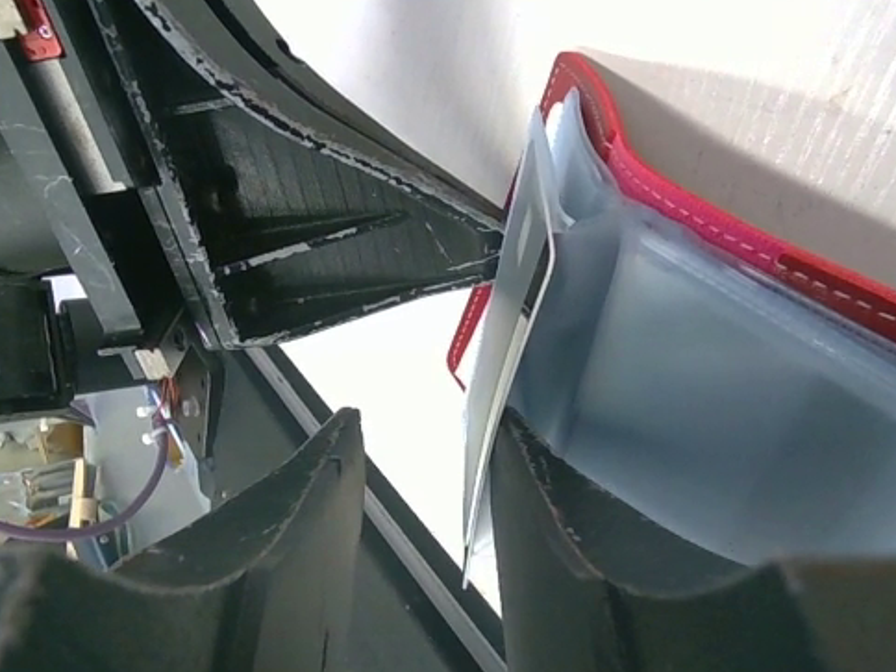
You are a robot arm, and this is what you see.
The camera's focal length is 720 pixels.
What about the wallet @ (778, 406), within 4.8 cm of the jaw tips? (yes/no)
no
